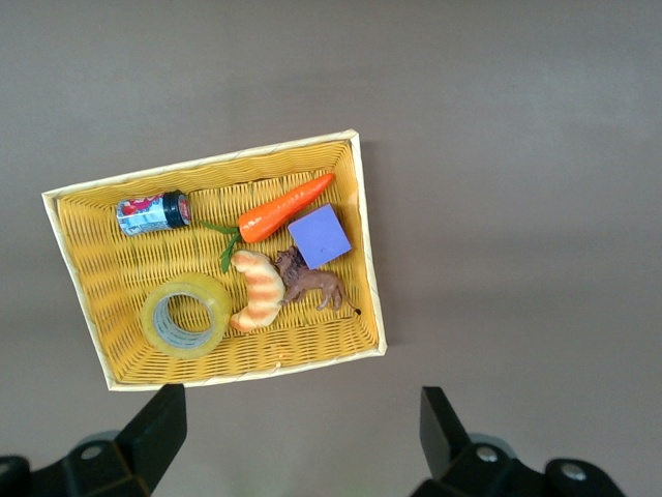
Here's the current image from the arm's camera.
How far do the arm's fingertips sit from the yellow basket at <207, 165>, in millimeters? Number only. 378
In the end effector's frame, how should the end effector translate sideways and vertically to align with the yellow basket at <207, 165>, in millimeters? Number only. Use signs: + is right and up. [-136, 124]
